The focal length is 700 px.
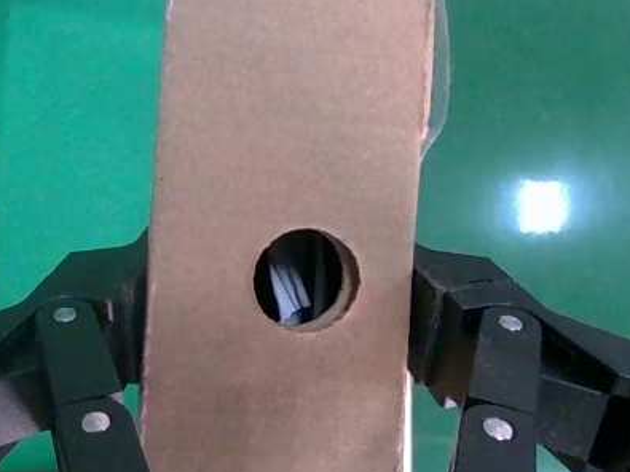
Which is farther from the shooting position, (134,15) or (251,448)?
(134,15)

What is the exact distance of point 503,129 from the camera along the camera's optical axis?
0.630 metres

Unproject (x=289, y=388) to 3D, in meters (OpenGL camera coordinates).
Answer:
(-0.005, -0.029, -0.133)

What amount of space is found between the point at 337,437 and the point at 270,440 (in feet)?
0.042

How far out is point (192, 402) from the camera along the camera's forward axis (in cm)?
13.0

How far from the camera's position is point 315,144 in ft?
0.432

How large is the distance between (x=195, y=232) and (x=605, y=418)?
0.242 feet

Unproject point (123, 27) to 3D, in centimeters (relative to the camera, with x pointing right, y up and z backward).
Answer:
(-14.8, 16.1, -51.8)

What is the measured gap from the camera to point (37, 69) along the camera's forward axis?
1.612 feet

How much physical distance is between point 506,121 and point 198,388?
0.552 meters

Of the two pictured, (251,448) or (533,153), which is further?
(533,153)

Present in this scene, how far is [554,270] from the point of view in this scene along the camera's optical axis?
0.633 metres

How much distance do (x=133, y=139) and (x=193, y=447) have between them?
0.418 m

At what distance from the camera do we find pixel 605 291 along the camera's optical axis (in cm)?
64.9

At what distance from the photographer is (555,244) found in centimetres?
63.6

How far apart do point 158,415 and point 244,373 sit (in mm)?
18

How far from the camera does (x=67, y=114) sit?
499 millimetres

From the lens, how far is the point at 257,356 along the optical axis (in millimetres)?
132

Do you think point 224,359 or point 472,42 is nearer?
point 224,359

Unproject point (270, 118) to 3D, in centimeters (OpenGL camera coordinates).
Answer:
(-0.9, 2.2, -12.9)
